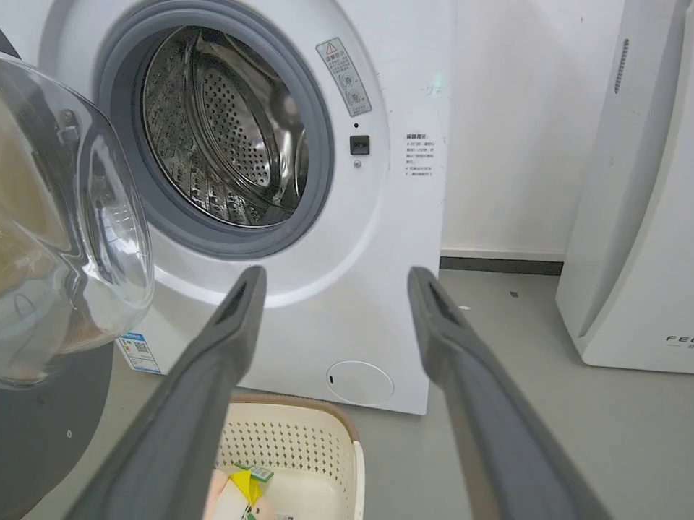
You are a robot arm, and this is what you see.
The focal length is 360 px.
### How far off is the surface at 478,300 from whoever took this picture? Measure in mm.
908 mm

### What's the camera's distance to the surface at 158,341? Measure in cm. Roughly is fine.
65 cm

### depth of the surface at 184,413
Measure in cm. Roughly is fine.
6 cm

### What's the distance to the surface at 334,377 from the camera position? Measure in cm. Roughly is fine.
60 cm

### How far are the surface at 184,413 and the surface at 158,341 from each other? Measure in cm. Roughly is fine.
68 cm

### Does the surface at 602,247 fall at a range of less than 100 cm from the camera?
Yes

